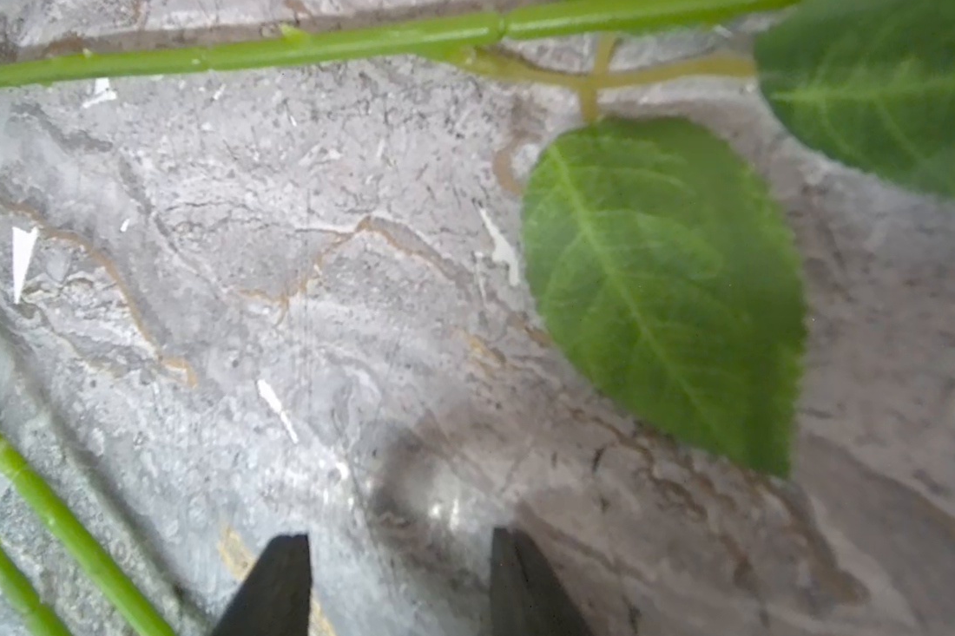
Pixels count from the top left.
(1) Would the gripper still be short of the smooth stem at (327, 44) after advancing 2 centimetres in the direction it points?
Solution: Yes.
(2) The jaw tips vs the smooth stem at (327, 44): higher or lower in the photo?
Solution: Lower.
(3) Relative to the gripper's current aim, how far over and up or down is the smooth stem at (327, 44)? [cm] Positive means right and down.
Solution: -1.4, -7.0
